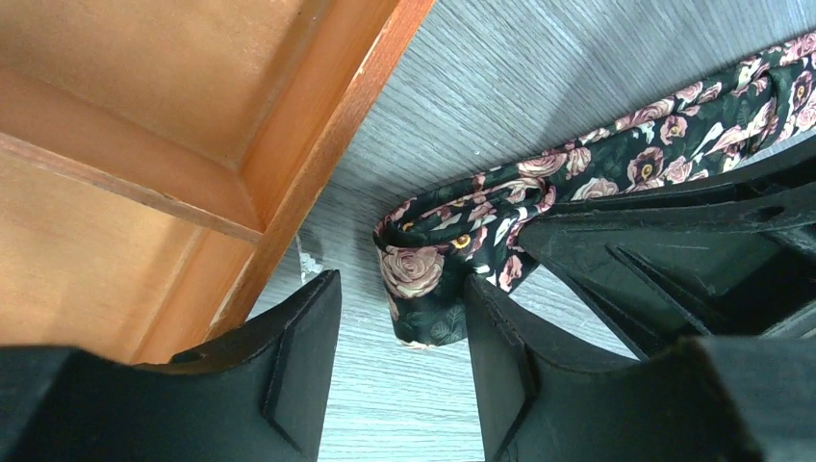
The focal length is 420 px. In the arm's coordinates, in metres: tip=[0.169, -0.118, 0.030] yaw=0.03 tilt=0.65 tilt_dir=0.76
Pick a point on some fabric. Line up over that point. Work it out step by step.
Fabric: at (446, 236)
Going straight down, the gripper lands at: (400, 283)
Error right in the image: about 0.017 m
Error up in the image: about 0.015 m
Image right, in the arm's axes = (cos(yaw), sin(yaw)) = (cos(0.03), sin(0.03)) = (1.000, 0.030)
Image up, in the arm's axes = (-sin(yaw), cos(yaw)) = (-0.030, 1.000)
Move = error right * image right + error up * image up = 0.017 * (1.000, 0.030) + 0.015 * (-0.030, 1.000) = (0.017, 0.016) m
Target = tip + move = (0.169, -0.118) + (0.017, 0.016) = (0.186, -0.102) m
Length of the move = sqrt(0.017^2 + 0.016^2) = 0.023 m
Lined up already (within 0.02 m)? 0.023 >= 0.02, so no
